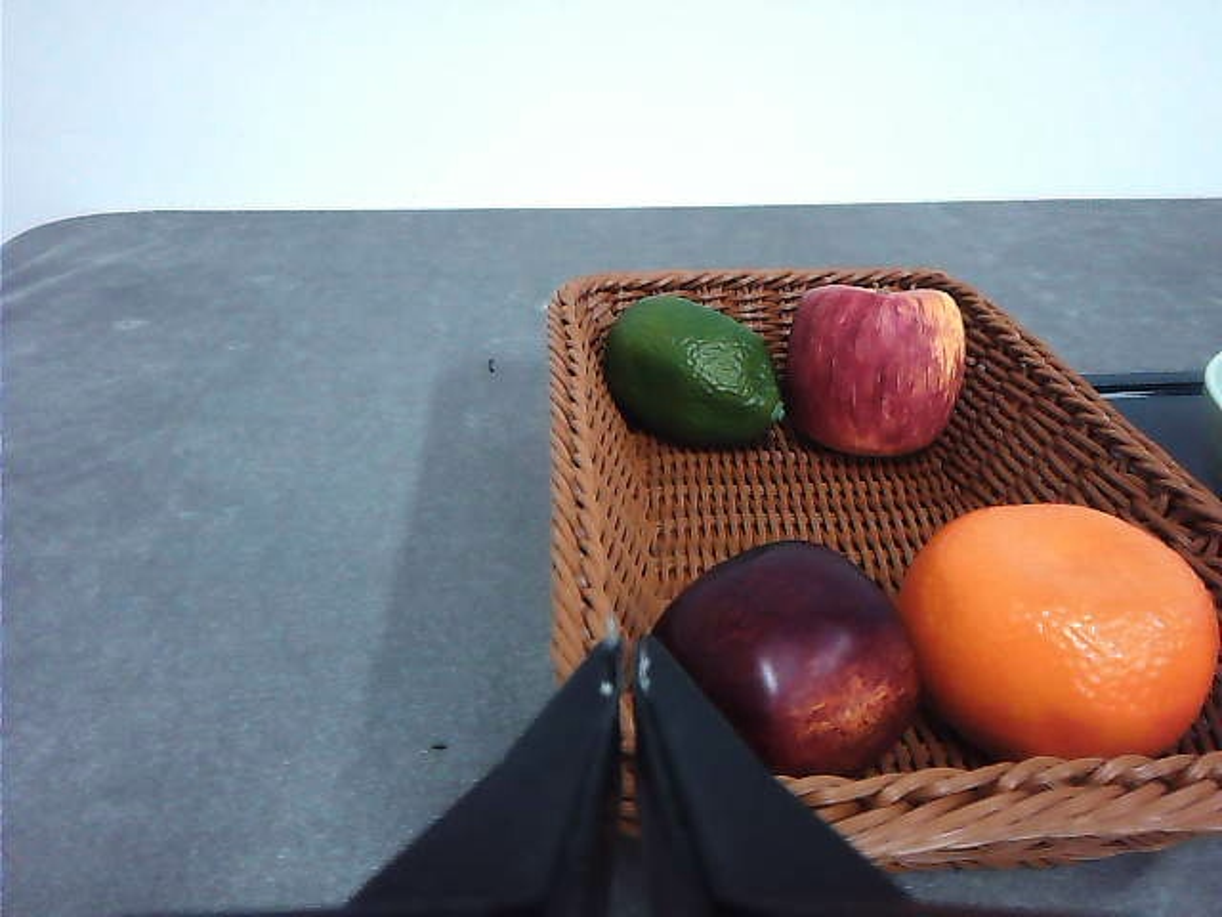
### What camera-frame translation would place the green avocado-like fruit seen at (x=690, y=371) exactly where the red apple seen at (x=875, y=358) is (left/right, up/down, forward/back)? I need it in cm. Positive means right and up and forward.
(7.0, 0.3, -1.6)

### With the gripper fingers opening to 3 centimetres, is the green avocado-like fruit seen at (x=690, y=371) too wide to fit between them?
Yep

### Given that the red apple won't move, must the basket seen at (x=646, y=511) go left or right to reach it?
right

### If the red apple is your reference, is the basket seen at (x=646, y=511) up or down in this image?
down

